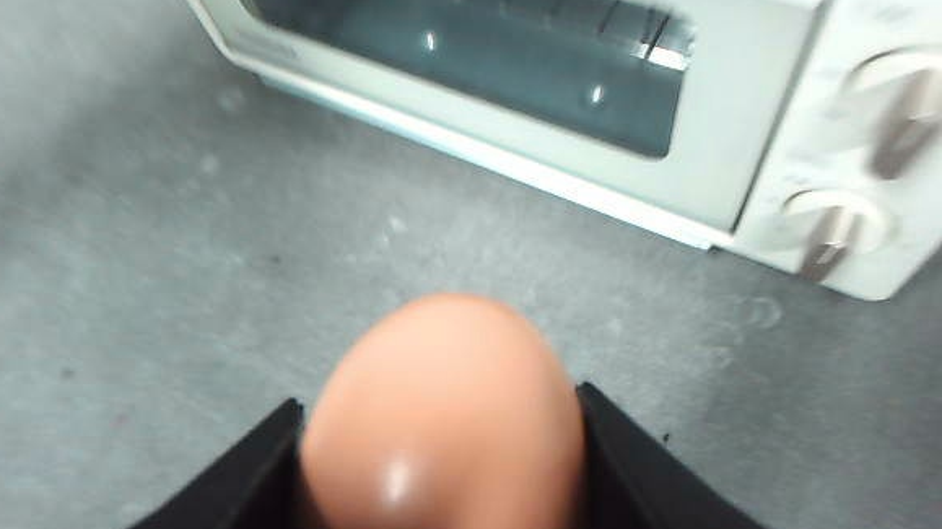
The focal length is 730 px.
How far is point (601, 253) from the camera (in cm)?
36.9
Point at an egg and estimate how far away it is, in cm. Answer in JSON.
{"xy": [441, 497], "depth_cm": 8.9}
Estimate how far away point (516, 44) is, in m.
0.410
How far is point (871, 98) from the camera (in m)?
0.214
